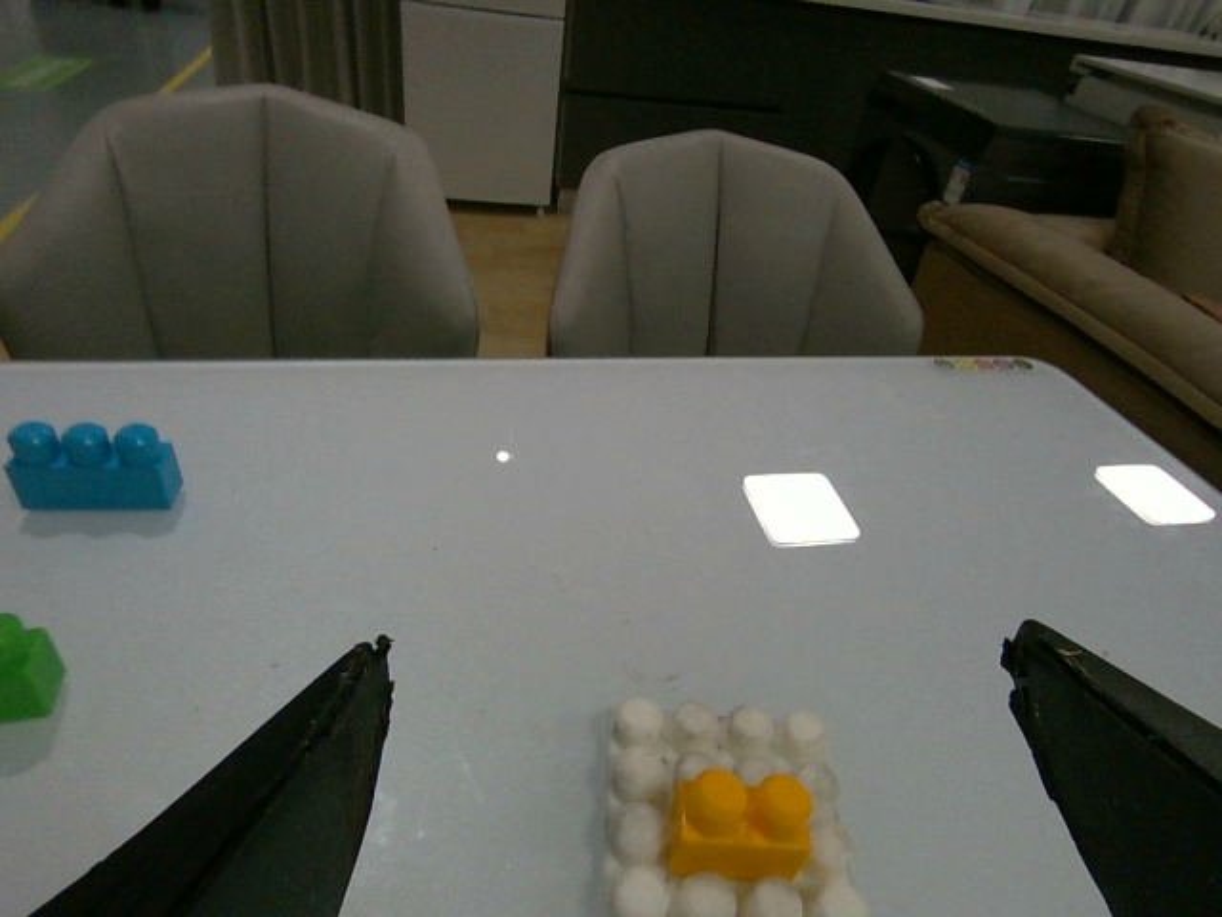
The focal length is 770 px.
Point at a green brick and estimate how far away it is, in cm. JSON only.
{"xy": [23, 669], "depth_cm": 38.7}
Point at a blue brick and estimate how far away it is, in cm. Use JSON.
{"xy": [94, 469], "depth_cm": 51.1}
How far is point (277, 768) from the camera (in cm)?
7.5
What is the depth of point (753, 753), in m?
0.411
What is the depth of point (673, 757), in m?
0.410
